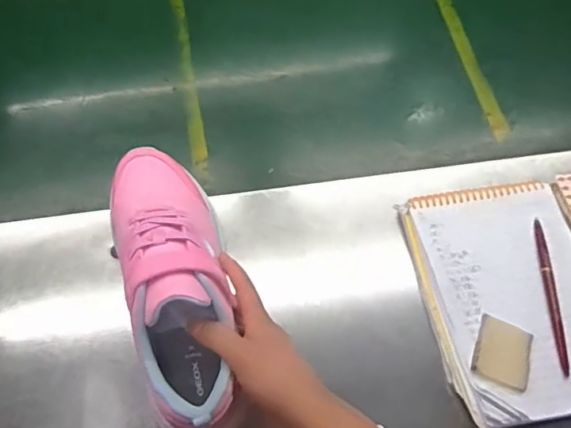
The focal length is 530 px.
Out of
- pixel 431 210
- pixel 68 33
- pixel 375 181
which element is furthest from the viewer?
pixel 375 181

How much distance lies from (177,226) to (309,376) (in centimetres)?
16.0

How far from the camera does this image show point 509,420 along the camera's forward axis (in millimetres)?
479

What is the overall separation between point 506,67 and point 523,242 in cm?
58.7

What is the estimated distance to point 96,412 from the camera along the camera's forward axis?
0.453 metres

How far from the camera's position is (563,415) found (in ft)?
1.622

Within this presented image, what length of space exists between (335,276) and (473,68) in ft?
1.590

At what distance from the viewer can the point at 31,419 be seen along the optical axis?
44.6cm

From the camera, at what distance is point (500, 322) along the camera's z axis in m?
0.515

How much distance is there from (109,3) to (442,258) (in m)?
0.594

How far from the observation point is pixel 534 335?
51.7 centimetres

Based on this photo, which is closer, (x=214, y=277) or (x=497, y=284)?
(x=214, y=277)

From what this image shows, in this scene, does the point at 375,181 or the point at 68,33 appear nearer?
the point at 68,33

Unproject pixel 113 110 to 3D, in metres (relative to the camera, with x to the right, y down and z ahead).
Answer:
(-0.197, -0.118, 0.572)

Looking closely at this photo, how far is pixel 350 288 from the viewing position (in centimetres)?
103.5

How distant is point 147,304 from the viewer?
37.4cm

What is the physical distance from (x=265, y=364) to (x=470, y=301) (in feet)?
0.783

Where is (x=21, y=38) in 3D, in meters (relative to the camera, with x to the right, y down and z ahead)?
(-0.358, -0.239, 0.659)

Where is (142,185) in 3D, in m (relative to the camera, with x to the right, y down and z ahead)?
(-0.133, -0.027, 0.471)

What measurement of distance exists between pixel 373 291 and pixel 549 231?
1.611 ft

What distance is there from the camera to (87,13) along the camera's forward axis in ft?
2.413

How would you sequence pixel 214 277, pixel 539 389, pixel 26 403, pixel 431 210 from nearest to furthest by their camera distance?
pixel 214 277
pixel 26 403
pixel 539 389
pixel 431 210
